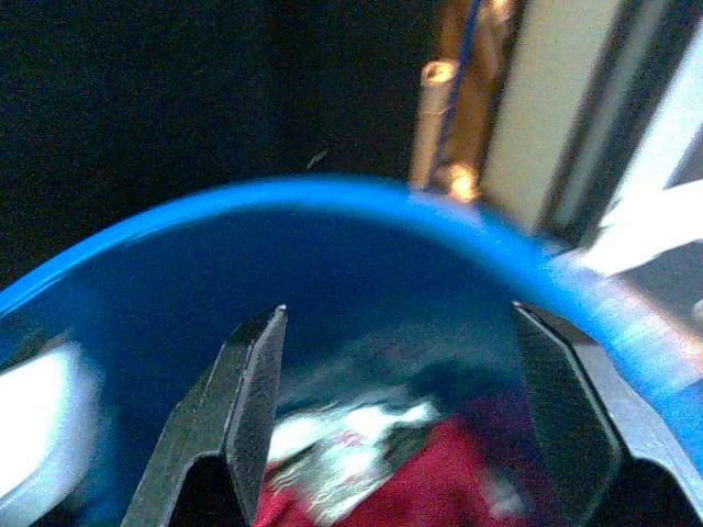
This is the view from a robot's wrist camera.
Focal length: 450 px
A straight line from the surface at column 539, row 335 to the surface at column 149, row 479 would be 79 mm long.
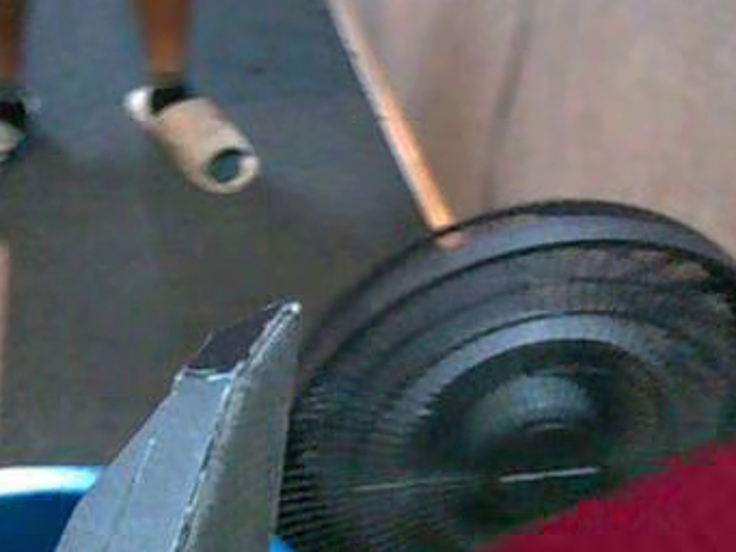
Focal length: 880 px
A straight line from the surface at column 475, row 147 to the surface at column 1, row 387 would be 632 mm long.
